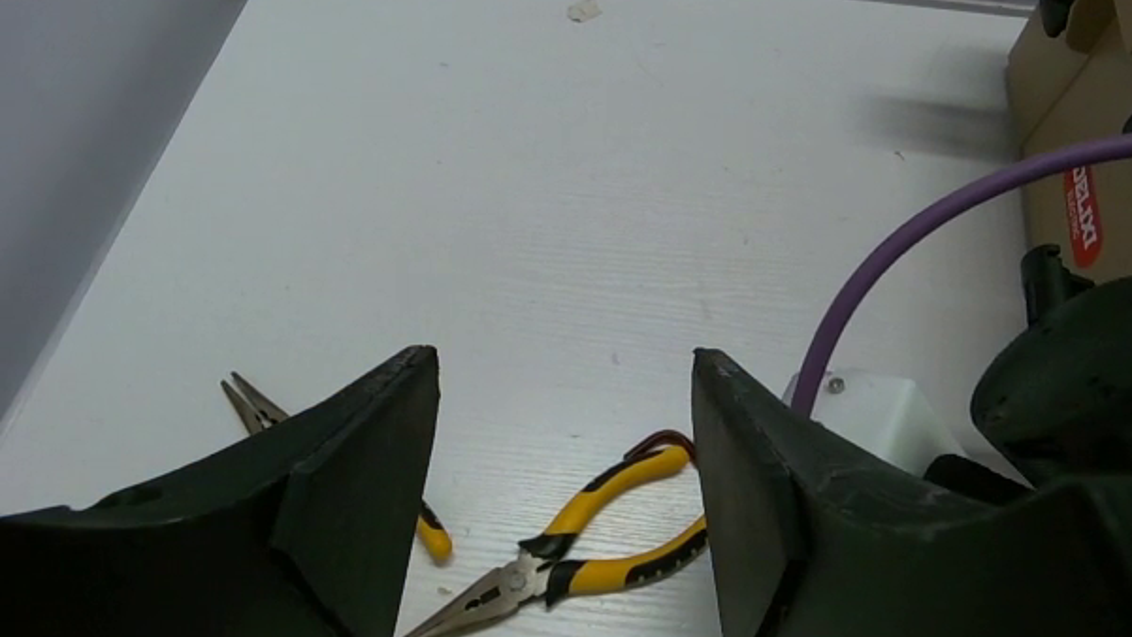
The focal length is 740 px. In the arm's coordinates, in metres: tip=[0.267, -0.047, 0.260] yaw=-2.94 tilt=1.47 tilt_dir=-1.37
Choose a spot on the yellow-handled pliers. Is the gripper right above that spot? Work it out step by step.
Yellow-handled pliers: pixel (541, 573)
Spot straight below the gripper: (545, 596)
Error right in the image ≈ -0.002 m
Error up in the image ≈ 0.011 m
Image right, in the arm's axes = (cos(yaw), sin(yaw)) = (cos(-2.94), sin(-2.94)) = (-0.980, -0.200)
Image up, in the arm's axes = (-sin(yaw), cos(yaw)) = (0.200, -0.980)
Move = error right · image right + error up · image up = -0.002 · (-0.980, -0.200) + 0.011 · (0.200, -0.980) = (0.004, -0.010) m
Target = tip + move = (0.267, -0.047) + (0.004, -0.010) = (0.271, -0.057) m
Distance to move = √(0.004² + (-0.010)²) = 0.011 m
Lined up (within 0.02 m)? 0.011 < 0.02, so yes
